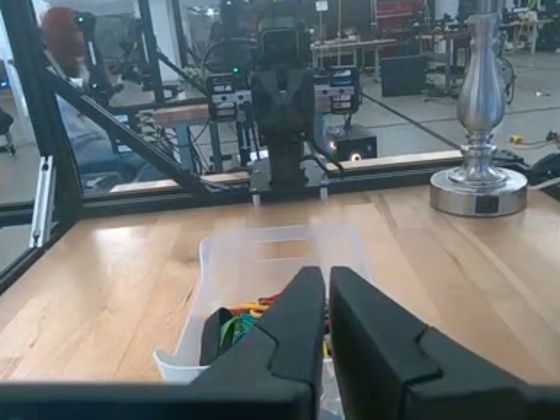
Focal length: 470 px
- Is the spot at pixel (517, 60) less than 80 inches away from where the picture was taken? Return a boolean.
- false
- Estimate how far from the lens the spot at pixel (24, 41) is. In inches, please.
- 26.6 inches
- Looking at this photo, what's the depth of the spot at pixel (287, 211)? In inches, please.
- 28.5 inches
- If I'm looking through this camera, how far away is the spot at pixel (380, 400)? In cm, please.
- 7.3 centimeters
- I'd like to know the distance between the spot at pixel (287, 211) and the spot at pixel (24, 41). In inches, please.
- 17.7 inches
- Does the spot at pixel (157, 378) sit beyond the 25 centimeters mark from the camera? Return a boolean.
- true
